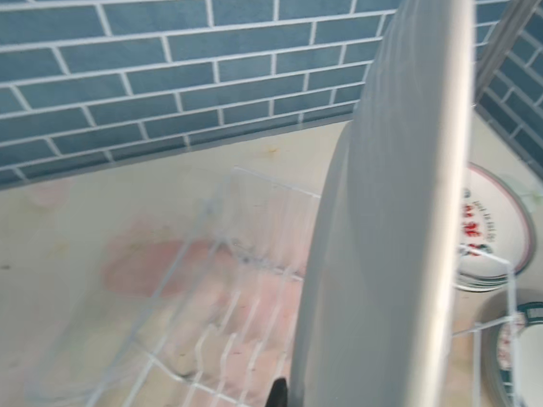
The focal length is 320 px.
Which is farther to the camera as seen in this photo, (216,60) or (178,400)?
(216,60)

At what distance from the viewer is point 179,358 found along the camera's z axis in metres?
0.380

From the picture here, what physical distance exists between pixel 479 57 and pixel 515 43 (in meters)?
0.068

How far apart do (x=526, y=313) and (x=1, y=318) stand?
0.641m

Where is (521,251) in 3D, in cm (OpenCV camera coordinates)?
(34.6, 6.2, 41.2)

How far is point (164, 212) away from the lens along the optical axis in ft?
1.606

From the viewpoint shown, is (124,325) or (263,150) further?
(263,150)

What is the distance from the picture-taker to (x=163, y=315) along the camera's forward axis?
40.7 centimetres

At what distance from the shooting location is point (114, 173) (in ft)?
1.730

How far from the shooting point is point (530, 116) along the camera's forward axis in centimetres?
61.3

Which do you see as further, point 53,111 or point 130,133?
point 130,133

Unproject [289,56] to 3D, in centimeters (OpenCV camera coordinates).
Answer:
(3.2, -22.0, 51.8)

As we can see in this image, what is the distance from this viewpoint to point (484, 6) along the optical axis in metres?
0.566

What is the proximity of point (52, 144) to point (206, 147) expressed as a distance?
0.218 m

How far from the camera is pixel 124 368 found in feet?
1.229

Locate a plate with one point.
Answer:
(392, 199)

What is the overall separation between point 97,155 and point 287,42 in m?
0.347

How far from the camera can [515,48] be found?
61.2cm
